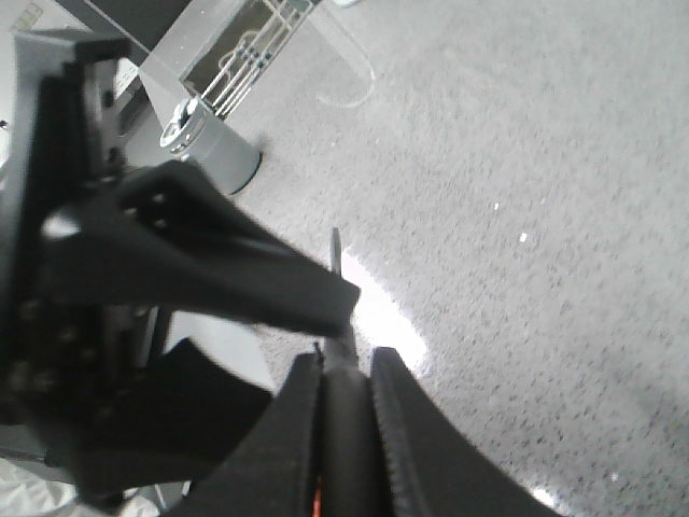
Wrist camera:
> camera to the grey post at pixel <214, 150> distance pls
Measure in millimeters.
796 mm
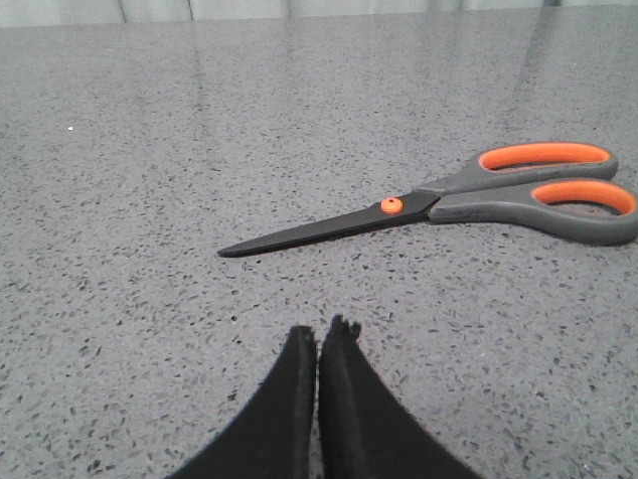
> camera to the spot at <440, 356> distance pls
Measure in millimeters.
166 mm
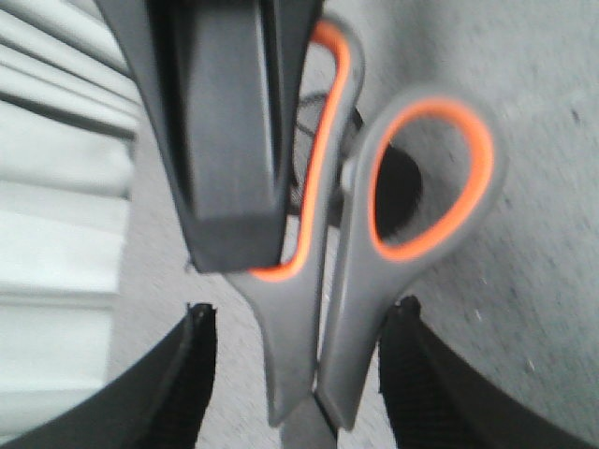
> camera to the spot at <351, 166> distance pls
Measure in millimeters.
104 mm
